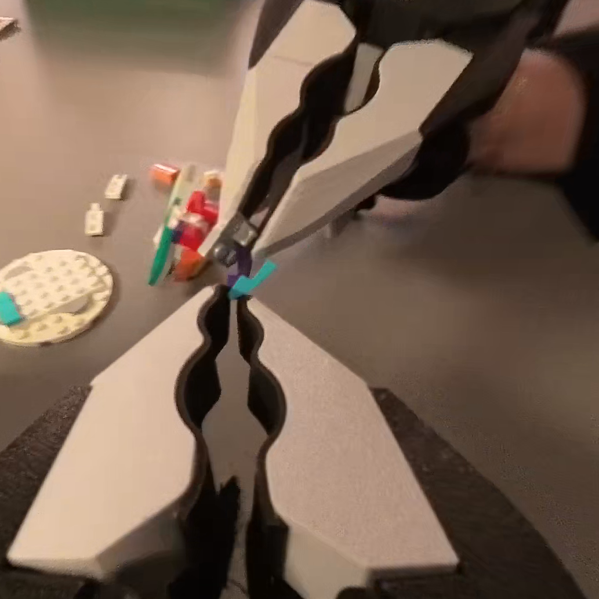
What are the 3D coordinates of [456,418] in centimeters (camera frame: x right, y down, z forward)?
(6.1, 4.9, 19.3)

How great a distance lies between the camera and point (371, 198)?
0.890 feet

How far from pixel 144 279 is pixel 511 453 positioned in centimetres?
18.1

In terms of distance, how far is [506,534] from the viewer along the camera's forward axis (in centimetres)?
7.0

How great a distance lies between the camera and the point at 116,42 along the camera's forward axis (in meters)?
0.449

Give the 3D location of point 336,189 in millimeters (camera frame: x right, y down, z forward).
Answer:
(10, -32, 150)

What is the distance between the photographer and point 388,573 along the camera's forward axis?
0.062 meters

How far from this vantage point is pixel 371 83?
17.2 cm

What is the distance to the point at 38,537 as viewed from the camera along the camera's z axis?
0.192 ft

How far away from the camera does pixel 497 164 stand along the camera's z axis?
1.055 ft

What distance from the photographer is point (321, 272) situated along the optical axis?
0.247 meters

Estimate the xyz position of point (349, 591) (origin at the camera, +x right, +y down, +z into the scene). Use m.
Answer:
(0.006, 0.038, 0.058)

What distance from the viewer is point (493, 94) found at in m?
0.172
